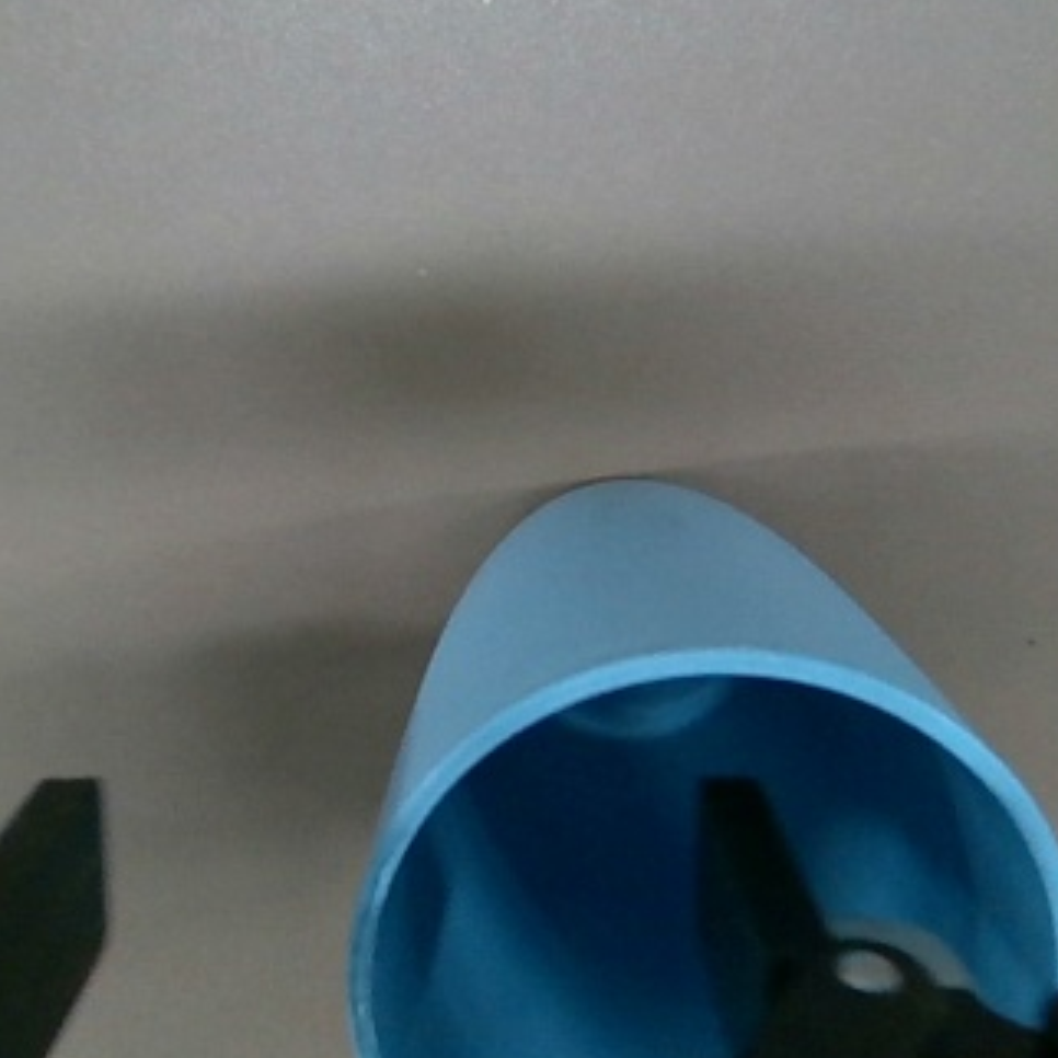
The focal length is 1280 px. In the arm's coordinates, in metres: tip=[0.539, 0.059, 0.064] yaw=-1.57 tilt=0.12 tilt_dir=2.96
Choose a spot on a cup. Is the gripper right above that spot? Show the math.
Cup: at (652, 629)
Where the gripper would land: (400, 827)
Offset right in the picture ≈ 0.031 m
Offset up in the picture ≈ 0.031 m
Picture right, in the arm's axes = (cos(yaw), sin(yaw)) = (cos(-1.57), sin(-1.57)) = (0.001, -1.000)
Picture up, in the arm's axes = (-sin(yaw), cos(yaw)) = (1.000, 0.001)
Move = offset right · picture right + offset up · picture up = 0.031 · (0.001, -1.000) + 0.031 · (1.000, 0.001) = (0.031, -0.031) m
New position = tip + move = (0.539, 0.059) + (0.031, -0.031) = (0.570, 0.028) m
Distance to move = √(0.031² + (-0.031)²) = 0.044 m
Lined up (within 0.02 m)? 0.044 ≥ 0.02, so no
